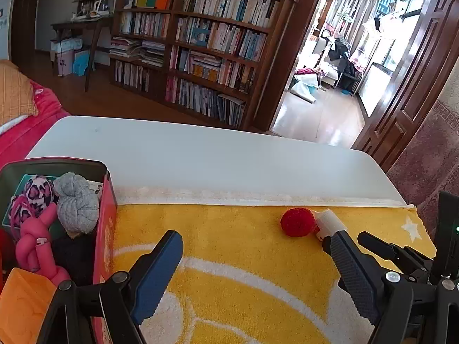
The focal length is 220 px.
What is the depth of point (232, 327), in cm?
16.4
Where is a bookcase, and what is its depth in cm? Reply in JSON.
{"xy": [209, 39], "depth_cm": 132.3}
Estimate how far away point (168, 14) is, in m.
1.27
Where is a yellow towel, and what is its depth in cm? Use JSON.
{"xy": [253, 305], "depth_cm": 18.7}
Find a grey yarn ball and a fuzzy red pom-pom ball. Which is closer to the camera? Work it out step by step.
Grey yarn ball: pixel (77, 204), depth ≈ 12.6 cm
Fuzzy red pom-pom ball: pixel (296, 222), depth ≈ 25.3 cm
Comparison: 12.6 < 25.3
Closer to the camera: grey yarn ball
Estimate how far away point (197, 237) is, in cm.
23.0
